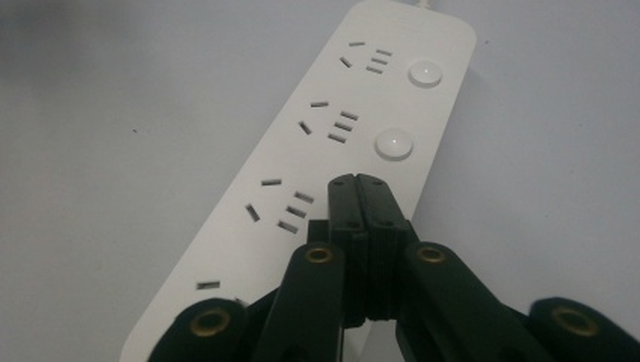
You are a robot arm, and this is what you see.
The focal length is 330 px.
the round button near (394, 142) how wide
Give it in m.
0.015 m.
